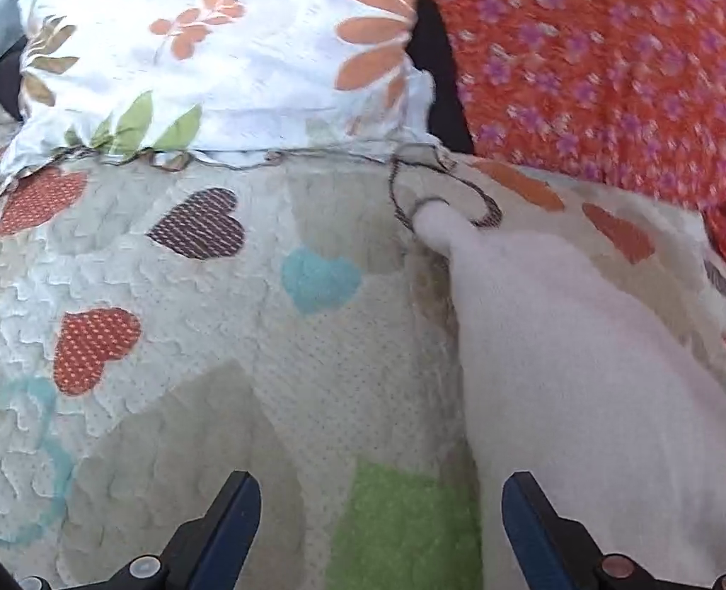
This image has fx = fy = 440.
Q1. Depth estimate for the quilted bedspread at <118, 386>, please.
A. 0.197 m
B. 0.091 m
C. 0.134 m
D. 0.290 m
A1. A

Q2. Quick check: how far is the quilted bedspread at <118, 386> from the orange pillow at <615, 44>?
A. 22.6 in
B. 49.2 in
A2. A

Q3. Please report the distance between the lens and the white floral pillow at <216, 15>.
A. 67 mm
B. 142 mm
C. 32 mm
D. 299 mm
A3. D

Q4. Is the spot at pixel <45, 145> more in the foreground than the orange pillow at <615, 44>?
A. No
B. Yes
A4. B

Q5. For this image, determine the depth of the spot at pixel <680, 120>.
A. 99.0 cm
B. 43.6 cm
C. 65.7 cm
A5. B

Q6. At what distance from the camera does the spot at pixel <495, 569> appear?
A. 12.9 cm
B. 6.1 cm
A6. A

